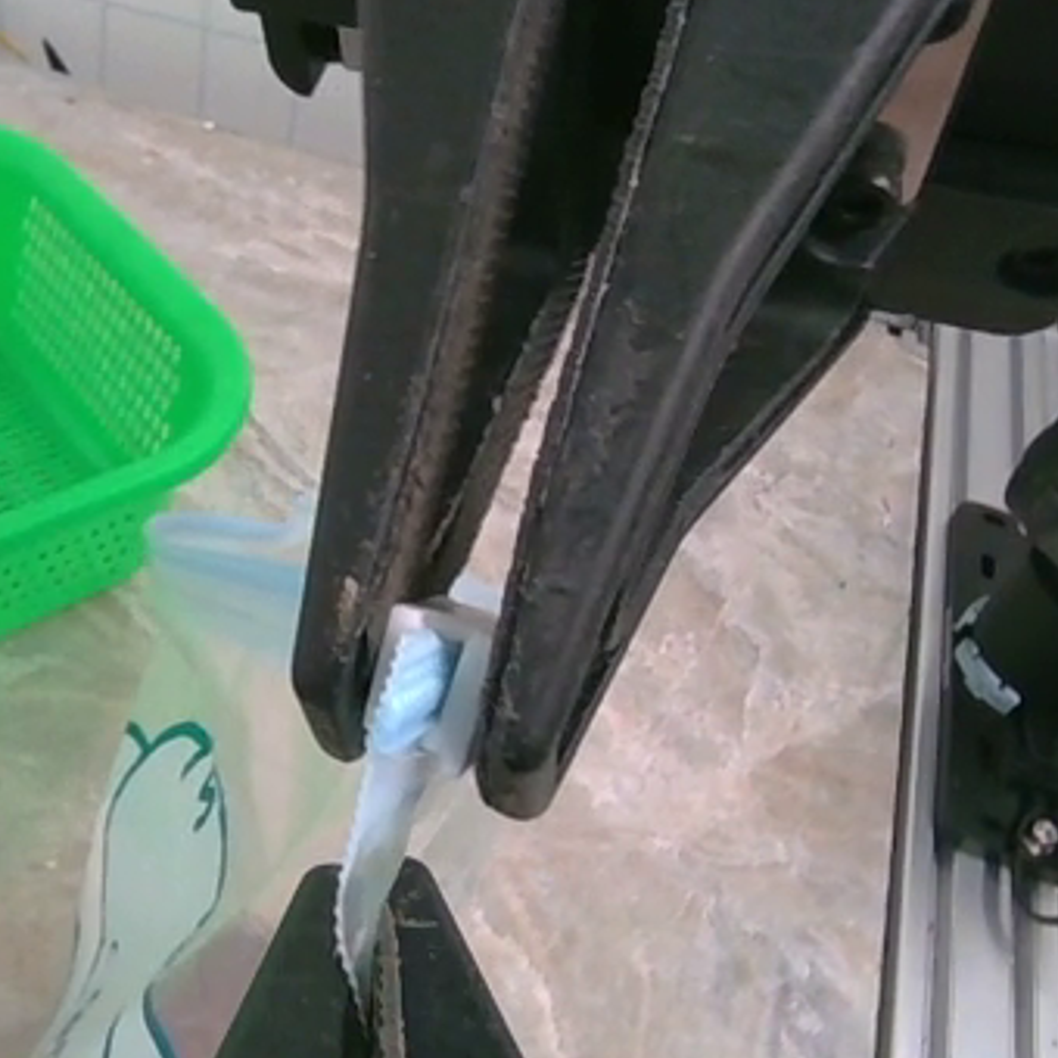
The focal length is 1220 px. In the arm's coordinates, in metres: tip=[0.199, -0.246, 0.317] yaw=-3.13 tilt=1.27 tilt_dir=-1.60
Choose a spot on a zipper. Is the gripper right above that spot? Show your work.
Zipper: at (421, 683)
Where the gripper would land: (368, 929)
Error right in the picture ≈ 0.001 m
Error up in the picture ≈ 0.005 m
Picture right, in the arm's axes = (cos(yaw), sin(yaw)) = (cos(-3.13), sin(-3.13)) = (-1.000, -0.012)
Picture up, in the arm's axes = (-sin(yaw), cos(yaw)) = (0.012, -1.000)
Move = error right × picture right + error up × picture up = 0.001 × (-1.000, -0.012) + 0.005 × (0.012, -1.000) = (-0.001, -0.005) m
Goal = tip + move = (0.199, -0.246) + (-0.001, -0.005) = (0.198, -0.251) m
Length of the move = √((-0.001)² + (-0.005)²) = 0.005 m
Lined up (within 0.02 m)? 0.005 < 0.02, so yes
